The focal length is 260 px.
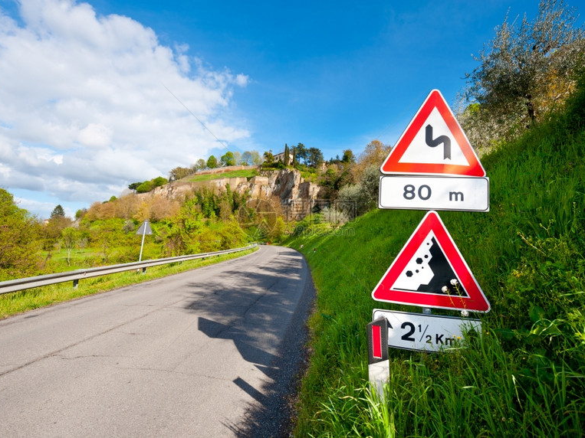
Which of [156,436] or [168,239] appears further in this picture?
[168,239]

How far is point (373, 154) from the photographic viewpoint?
125 feet

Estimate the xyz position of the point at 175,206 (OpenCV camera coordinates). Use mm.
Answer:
(-24439, -2612, 54856)

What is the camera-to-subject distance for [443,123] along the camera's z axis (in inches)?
86.1

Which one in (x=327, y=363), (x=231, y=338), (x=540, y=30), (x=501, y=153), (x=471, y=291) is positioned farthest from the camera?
(x=540, y=30)

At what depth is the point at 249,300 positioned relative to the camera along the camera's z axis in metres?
7.71

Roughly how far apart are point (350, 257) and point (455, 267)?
804cm

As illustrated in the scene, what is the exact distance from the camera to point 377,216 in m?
14.5

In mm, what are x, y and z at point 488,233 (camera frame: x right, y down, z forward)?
(2813, 205, 3664)

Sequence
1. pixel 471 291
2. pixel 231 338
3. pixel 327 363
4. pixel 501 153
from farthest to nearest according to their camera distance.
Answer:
pixel 501 153
pixel 231 338
pixel 327 363
pixel 471 291

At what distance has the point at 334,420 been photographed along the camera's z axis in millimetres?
2117

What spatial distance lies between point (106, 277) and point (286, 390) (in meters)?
12.1

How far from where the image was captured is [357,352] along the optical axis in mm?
3095

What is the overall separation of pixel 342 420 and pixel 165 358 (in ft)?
9.98

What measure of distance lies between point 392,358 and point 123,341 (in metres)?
4.44

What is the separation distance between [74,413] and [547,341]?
13.9 feet

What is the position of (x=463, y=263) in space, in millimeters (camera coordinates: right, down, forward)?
(1333, 350, 1996)

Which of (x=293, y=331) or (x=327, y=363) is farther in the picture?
(x=293, y=331)

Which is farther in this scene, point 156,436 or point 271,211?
point 271,211

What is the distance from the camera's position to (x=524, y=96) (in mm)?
9070

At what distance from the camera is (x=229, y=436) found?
253 centimetres

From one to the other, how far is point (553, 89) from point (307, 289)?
11041mm

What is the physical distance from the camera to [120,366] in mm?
3729
